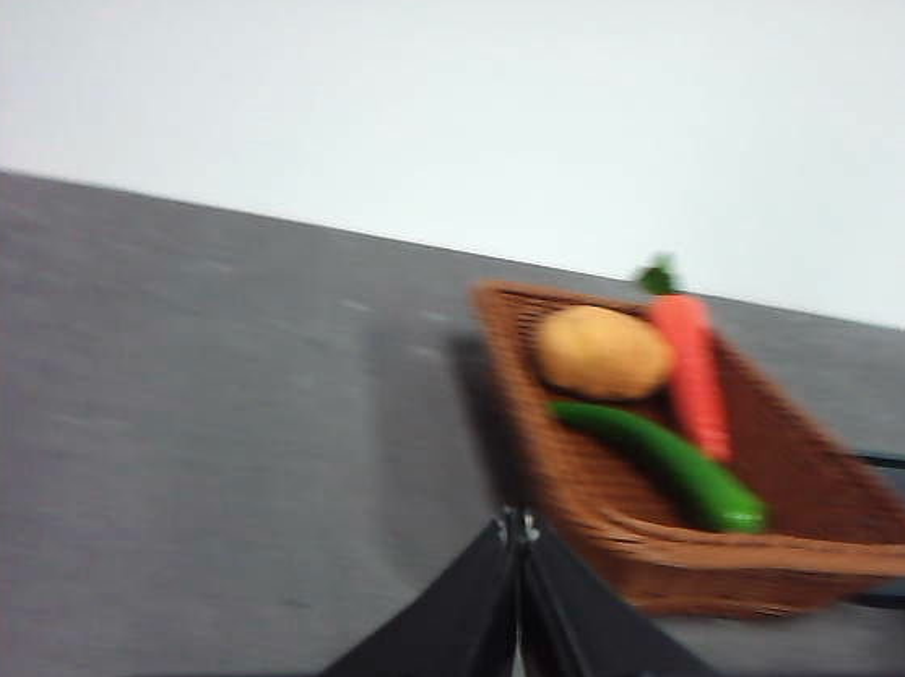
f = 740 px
### Which way, up or down in the wrist camera picture, should the jaws move so they point straight at the brown wicker basket near (829, 556)? Reply in plain English.
The gripper should go down.

### Determine the axial distance between the fingertips and the pepper near (663, 461). Report lengths in inches. Reply in plain English.
The pepper near (663, 461) is 10 in ahead.

### How far should I advance the hand so its fingertips are level with the brown wicker basket near (829, 556), in inches? Reply in plain English.
Roughly 6 in.

### to reach the brown wicker basket near (829, 556) do the jaws go right?
yes

### is the gripper right of the pepper near (663, 461)
no

